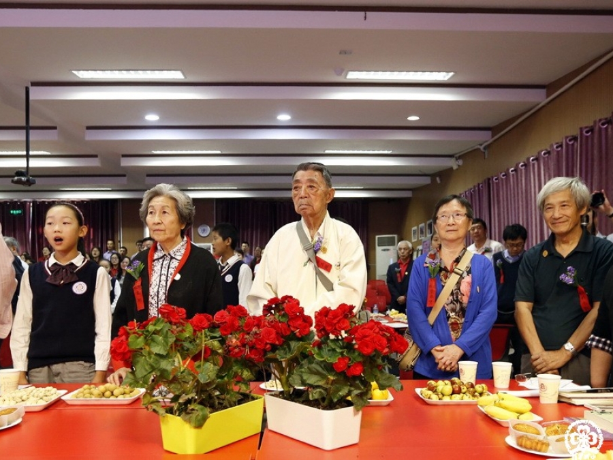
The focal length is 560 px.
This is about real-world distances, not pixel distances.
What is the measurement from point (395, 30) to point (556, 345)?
312 cm

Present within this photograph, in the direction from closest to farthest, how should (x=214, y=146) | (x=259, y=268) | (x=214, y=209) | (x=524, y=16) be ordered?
(x=259, y=268)
(x=524, y=16)
(x=214, y=146)
(x=214, y=209)

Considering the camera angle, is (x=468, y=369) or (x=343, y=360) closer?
(x=343, y=360)

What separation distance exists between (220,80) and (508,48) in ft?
10.3

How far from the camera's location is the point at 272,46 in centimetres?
522

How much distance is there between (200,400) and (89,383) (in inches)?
41.2

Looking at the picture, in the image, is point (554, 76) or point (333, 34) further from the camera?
point (554, 76)

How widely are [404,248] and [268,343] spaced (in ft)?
20.5

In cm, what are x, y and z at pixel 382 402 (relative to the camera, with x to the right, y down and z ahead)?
(26, 58, 188)

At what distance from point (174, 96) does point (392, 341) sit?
5681 millimetres

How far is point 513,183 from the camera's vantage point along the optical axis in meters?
7.41

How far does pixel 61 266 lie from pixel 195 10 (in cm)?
288

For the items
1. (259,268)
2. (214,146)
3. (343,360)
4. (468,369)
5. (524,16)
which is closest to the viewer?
(343,360)

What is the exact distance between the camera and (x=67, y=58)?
18.2 ft

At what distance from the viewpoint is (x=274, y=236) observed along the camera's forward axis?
276 cm

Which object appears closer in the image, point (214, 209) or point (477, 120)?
point (477, 120)

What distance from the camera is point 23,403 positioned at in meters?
1.85

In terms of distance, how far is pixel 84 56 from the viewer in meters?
5.48

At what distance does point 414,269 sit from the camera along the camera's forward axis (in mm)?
2902

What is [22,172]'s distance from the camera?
28.1ft

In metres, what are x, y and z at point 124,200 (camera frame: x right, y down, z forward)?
(-5.01, -0.81, 15.43)

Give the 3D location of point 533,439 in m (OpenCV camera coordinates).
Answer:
(0.59, 0.54, 1.44)

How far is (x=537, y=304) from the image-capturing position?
2897mm
